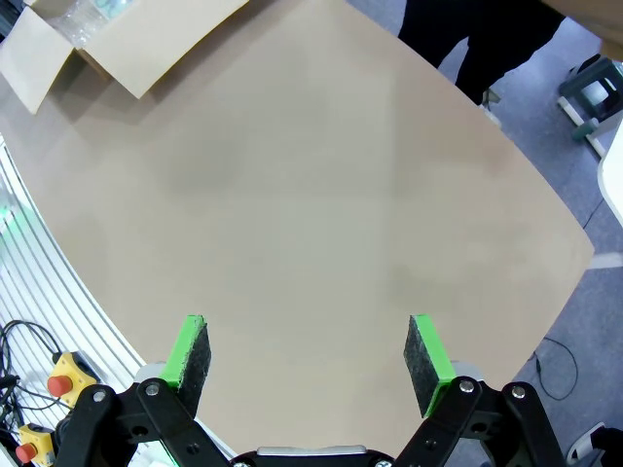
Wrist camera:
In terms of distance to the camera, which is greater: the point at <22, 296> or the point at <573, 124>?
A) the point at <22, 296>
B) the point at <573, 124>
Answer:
B) the point at <573, 124>
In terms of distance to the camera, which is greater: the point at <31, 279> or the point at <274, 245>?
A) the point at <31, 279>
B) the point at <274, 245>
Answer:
A) the point at <31, 279>
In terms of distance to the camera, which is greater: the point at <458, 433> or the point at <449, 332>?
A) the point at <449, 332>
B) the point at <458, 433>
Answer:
A) the point at <449, 332>
